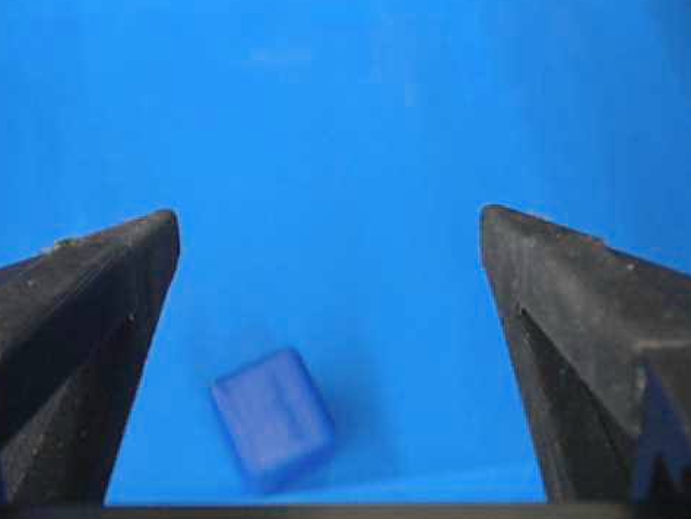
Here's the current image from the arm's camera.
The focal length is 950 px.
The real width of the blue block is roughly four centimetres.
